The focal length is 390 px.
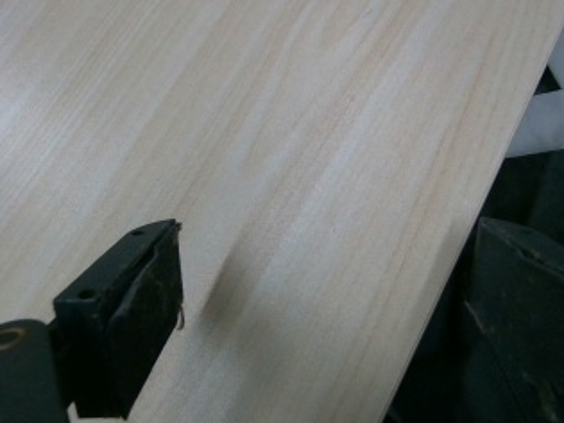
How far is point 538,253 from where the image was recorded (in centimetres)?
7.2

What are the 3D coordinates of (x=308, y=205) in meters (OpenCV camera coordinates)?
(0.009, -0.002, 0.126)

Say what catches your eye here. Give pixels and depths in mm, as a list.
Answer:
- smooth light wood table [274,112]: 140 mm

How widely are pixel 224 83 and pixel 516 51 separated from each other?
4.03 inches

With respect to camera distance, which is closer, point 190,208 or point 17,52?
point 190,208

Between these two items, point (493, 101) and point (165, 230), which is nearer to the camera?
point (165, 230)

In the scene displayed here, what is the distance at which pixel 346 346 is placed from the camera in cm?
11.1

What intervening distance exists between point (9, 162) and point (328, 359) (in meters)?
0.148

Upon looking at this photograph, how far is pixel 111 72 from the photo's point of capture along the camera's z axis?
0.539 ft

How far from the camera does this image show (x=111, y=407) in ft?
0.221

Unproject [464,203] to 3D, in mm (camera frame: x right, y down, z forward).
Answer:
(55, -2, 116)

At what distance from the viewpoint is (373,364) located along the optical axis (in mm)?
108

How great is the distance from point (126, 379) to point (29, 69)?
6.53 inches

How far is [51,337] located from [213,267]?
64 millimetres

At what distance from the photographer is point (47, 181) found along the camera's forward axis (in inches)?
6.06

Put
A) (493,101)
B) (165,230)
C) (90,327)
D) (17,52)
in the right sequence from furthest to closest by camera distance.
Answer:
(17,52)
(493,101)
(165,230)
(90,327)

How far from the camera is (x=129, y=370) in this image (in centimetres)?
7.1

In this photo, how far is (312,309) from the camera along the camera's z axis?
11.6 centimetres
